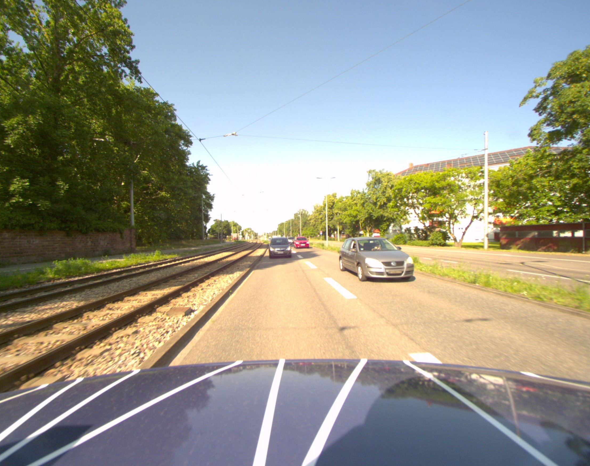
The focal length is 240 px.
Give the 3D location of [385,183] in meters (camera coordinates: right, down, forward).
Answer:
(14.86, -8.07, 40.94)

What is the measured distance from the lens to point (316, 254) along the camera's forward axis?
2116 cm

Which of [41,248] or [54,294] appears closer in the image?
[54,294]

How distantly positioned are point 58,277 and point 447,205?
2865cm

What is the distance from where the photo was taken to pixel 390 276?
9116 mm

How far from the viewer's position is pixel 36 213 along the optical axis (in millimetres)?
12809

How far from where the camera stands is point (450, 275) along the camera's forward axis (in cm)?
840

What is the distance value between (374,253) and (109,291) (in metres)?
8.95

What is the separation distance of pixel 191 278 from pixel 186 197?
20.2 m

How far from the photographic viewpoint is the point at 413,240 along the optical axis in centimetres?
3597

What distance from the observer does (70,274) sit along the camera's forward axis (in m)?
9.79

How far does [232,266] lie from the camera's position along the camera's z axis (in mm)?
13001

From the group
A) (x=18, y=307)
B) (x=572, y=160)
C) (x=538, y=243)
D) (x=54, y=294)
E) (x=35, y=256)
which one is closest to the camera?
(x=18, y=307)

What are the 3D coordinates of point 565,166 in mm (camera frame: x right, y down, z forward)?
(15838, -3879, 15214)

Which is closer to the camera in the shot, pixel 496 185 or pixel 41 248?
pixel 41 248

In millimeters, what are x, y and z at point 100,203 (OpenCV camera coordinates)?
(-15348, -2331, 18310)

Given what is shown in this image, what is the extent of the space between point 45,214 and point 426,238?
3939 centimetres

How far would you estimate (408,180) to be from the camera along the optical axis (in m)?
29.1

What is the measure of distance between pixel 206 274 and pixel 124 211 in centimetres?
2526

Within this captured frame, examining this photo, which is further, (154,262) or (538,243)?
(538,243)

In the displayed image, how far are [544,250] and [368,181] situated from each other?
88.7ft

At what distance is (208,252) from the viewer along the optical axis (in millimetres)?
26932

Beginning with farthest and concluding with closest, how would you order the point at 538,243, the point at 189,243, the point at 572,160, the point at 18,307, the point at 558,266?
the point at 189,243 > the point at 538,243 > the point at 572,160 > the point at 558,266 > the point at 18,307
